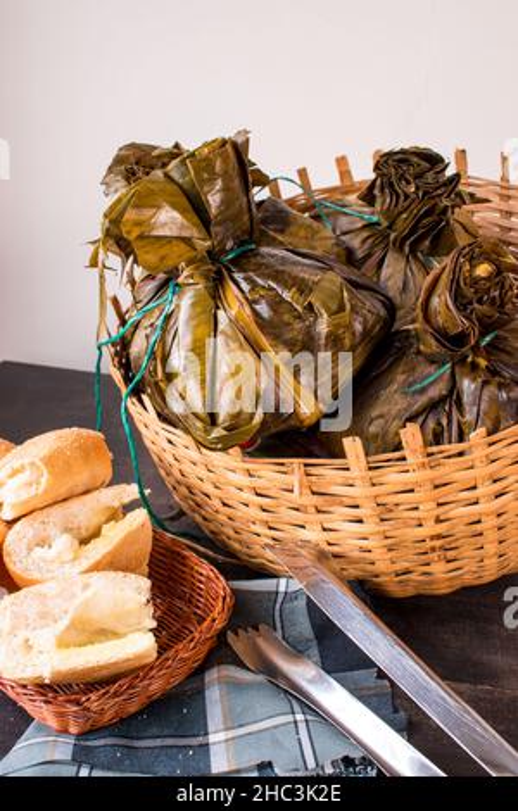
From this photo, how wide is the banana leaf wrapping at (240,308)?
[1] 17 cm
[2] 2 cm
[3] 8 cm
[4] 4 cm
1
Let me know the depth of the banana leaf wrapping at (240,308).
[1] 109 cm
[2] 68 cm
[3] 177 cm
1
